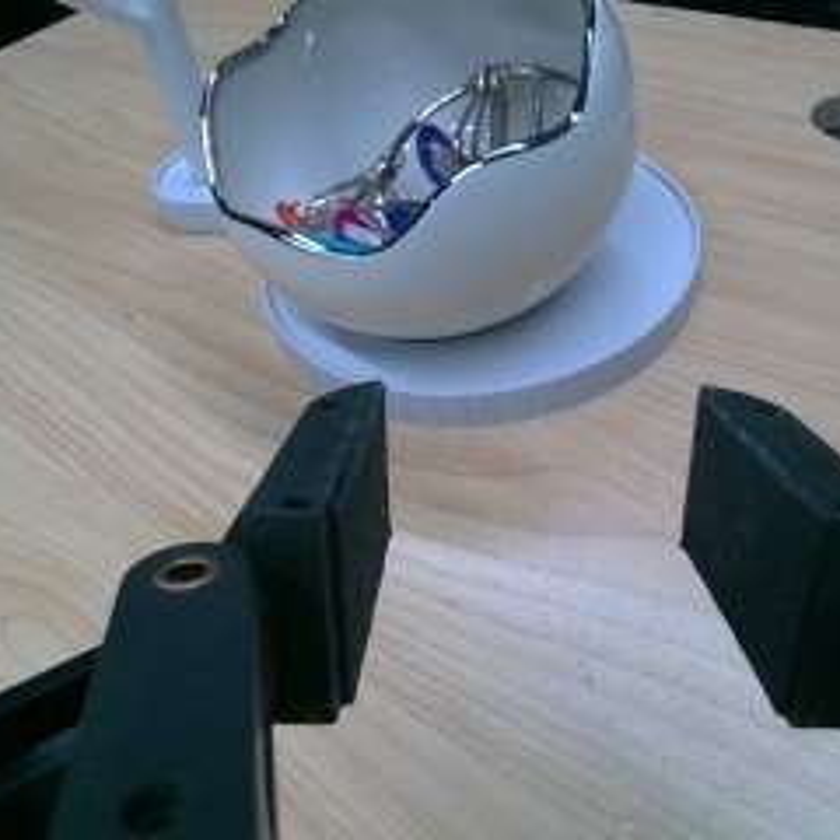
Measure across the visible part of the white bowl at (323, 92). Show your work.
Actual span ≈ 13.0 cm
Edge pixels: (211, 169), (631, 169)
Span in pixels = 631 − 211 = 420 px
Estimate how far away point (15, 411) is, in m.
0.28
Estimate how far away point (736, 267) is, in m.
0.29
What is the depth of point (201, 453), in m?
0.26
